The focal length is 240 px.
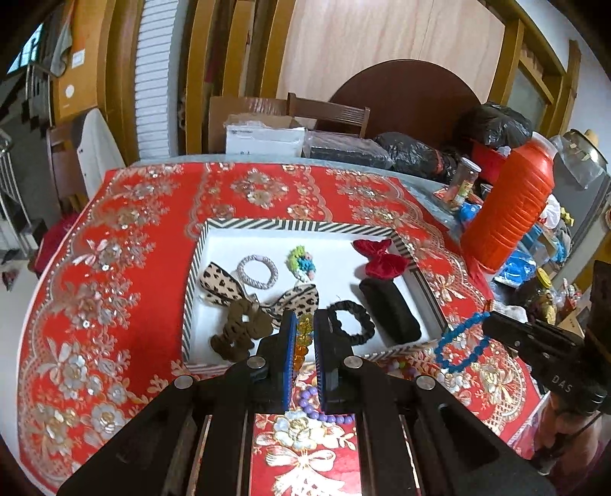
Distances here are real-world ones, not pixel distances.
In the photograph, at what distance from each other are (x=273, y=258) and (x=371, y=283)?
149mm

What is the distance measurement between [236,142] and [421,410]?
778 mm

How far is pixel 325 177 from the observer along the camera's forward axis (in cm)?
59.8

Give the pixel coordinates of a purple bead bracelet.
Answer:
(319, 410)

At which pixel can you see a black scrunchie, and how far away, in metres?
[353,319], 0.301 metres

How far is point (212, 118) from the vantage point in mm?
866

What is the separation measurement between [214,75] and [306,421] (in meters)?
1.313

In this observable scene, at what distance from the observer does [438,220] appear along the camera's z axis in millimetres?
539

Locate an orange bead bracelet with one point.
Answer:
[303, 340]

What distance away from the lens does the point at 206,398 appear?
0.208ft

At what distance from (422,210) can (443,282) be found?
0.263 meters

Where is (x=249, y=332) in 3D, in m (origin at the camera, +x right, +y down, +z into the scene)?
(-0.059, 0.080, 0.232)

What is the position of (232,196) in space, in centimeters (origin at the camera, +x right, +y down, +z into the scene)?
(-15.3, -12.4, 46.2)

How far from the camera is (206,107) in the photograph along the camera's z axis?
89.0 centimetres

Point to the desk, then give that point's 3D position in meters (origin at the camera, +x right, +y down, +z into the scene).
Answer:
(115, 267), at (-0.298, 0.018, 0.277)

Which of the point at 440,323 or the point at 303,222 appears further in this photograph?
the point at 303,222

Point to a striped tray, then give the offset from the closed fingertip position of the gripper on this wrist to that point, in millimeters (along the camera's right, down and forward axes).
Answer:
[306,226], offset (0, -83, 250)

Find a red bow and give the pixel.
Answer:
[382, 260]

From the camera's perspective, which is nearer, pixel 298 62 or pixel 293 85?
pixel 298 62

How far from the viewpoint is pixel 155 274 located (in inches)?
11.42

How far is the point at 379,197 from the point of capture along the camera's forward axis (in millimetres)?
582

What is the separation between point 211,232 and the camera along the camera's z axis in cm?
35.0
